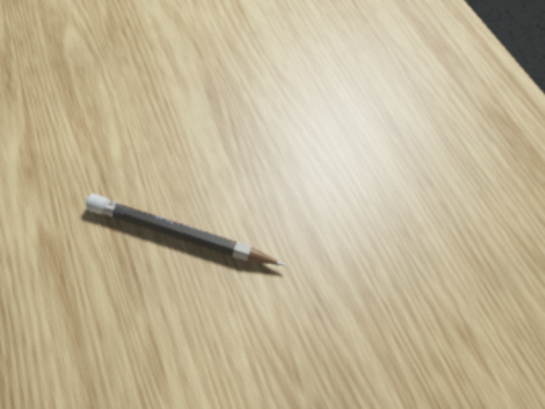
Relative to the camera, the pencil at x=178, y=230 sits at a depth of 240 mm.
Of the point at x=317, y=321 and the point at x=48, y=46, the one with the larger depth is the point at x=48, y=46.
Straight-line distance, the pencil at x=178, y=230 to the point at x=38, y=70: 121 mm.
